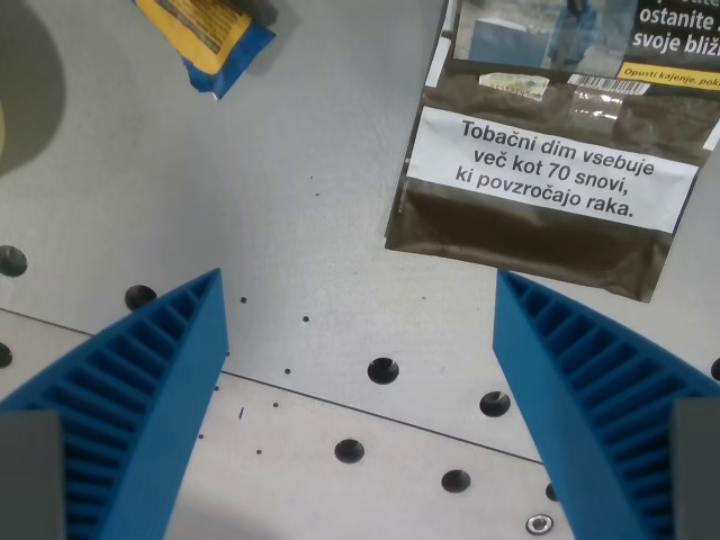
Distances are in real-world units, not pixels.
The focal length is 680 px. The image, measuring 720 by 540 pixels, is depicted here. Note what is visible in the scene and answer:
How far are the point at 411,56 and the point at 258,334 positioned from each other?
0.557ft

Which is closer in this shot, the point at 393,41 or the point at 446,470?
the point at 393,41

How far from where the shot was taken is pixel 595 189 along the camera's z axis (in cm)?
34.1

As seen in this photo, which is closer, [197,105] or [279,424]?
[197,105]

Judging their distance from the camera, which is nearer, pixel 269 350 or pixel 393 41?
pixel 393 41

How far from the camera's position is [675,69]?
0.963 ft

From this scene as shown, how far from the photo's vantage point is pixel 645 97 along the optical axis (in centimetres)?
32.0

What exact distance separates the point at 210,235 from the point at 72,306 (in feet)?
0.29

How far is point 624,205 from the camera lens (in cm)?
34.4

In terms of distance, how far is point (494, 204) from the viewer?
1.129 feet

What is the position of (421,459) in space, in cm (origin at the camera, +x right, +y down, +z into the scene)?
(3.5, 11.2, 41.8)

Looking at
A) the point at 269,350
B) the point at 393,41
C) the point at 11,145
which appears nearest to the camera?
the point at 393,41

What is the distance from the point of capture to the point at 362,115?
0.33 meters

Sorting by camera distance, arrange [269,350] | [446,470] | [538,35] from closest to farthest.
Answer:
[538,35]
[269,350]
[446,470]

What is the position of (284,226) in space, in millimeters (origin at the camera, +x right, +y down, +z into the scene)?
(-42, -26, 354)

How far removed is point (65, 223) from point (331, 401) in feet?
0.57

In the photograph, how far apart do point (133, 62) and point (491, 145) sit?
0.571 feet

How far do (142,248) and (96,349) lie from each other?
0.26 metres

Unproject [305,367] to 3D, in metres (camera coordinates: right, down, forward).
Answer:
(-0.034, 0.052, 0.391)

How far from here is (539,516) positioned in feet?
1.44

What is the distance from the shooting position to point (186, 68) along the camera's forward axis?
1.052 feet

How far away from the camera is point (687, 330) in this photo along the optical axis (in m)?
0.38

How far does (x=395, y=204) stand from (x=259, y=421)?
158mm
